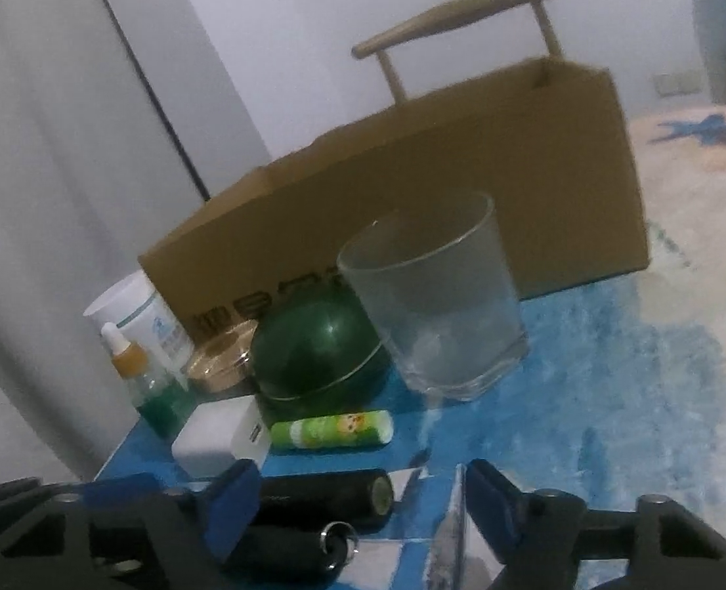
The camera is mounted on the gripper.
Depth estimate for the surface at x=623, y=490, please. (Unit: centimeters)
The surface at x=623, y=490 sits about 14.7 cm away.
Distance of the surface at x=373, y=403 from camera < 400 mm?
yep
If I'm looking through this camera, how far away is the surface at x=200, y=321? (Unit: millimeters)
330 mm from the camera.
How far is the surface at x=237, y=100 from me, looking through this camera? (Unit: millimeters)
I'd say 1267 mm.
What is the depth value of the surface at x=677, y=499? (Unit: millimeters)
About 133 mm from the camera.
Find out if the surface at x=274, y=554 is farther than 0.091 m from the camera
yep
